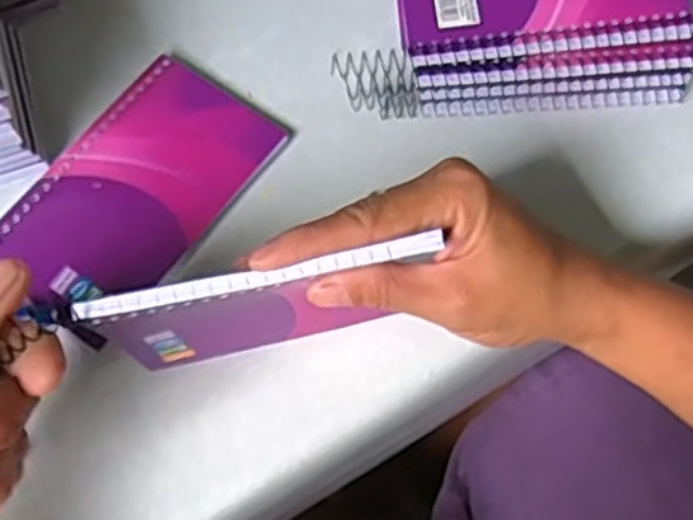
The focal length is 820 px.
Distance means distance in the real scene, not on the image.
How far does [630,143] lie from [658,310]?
0.10 metres

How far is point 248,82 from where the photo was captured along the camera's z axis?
417 mm

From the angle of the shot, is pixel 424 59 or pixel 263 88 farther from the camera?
pixel 263 88

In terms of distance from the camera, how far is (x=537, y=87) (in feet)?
1.23

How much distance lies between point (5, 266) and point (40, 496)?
111mm

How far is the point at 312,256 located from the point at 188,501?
12.9cm

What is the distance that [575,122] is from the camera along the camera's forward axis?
38.5 centimetres

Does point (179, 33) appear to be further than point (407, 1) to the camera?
Yes

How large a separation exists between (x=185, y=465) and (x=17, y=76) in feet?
0.69

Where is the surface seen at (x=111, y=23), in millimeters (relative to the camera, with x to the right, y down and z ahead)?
(-119, -122, 438)

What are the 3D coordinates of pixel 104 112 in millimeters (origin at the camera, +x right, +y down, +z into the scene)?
(-115, -72, 415)

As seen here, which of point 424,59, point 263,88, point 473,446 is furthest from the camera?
point 473,446

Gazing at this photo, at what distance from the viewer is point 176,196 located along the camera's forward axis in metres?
0.39

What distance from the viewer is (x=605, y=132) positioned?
15.04 inches

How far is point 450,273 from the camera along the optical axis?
0.30m

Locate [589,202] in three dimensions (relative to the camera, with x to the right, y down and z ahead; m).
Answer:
(0.113, -0.027, 0.372)

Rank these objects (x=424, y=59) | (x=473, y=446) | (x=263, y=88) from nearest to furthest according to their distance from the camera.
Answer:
(x=424, y=59) < (x=263, y=88) < (x=473, y=446)

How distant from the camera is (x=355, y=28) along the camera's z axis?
1.364 ft

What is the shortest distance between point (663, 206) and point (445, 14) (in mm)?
134

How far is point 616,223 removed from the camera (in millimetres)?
366

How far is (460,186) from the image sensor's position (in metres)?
0.29

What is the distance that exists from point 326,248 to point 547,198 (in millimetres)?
140
